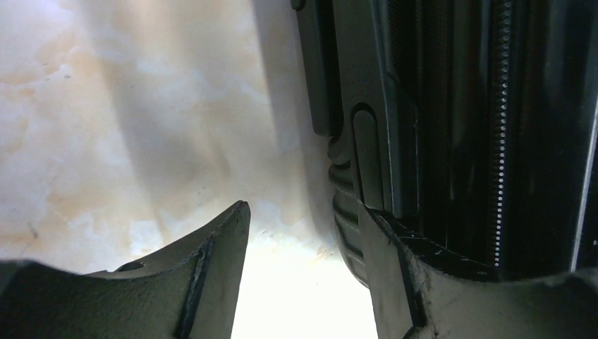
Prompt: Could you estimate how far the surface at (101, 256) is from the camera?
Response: 13.4 centimeters

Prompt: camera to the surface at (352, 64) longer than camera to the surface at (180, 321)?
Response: yes

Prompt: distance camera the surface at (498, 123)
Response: 10.1 centimeters

